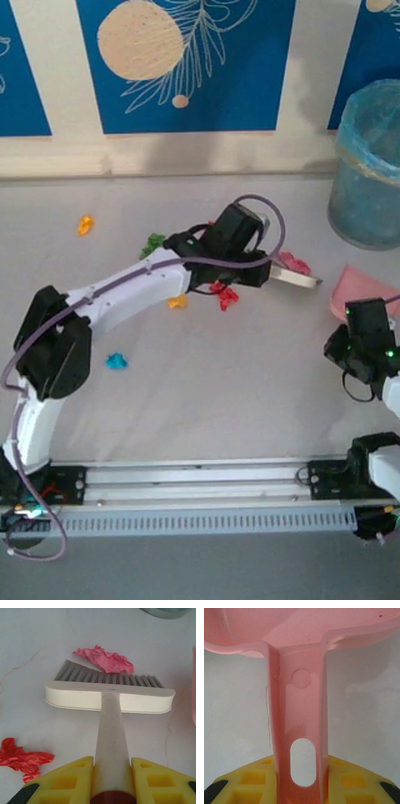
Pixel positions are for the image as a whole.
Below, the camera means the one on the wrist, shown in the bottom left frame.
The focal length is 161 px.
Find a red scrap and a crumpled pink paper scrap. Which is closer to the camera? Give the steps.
Red scrap: at (18, 758), depth ≈ 18.1 cm
Crumpled pink paper scrap: at (105, 660), depth ≈ 25.0 cm
Comparison: 18.1 < 25.0
Closer: red scrap
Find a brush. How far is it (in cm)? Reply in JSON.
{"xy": [109, 695], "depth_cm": 16.7}
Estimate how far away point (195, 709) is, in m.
0.215
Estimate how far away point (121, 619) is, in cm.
29.5
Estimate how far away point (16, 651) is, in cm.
22.4
